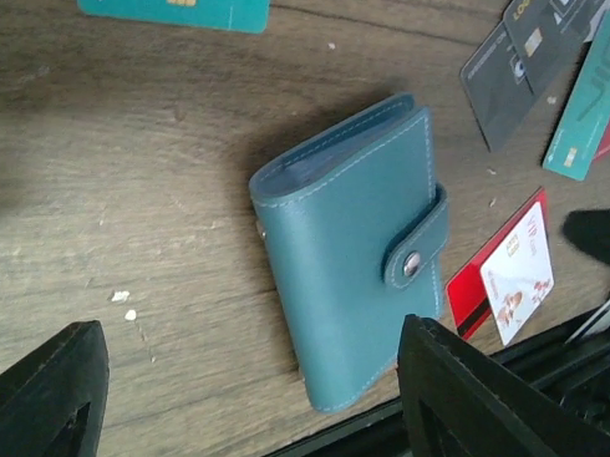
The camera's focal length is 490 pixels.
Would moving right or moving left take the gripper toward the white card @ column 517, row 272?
right
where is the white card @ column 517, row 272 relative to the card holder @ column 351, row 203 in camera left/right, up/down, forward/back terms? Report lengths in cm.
right by 12.2, down by 4.8, forward by 12.3
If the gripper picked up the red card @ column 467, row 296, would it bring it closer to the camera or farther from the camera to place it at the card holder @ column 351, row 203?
closer
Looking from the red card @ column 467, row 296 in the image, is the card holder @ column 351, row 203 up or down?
up
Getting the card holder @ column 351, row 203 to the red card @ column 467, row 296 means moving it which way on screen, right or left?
right
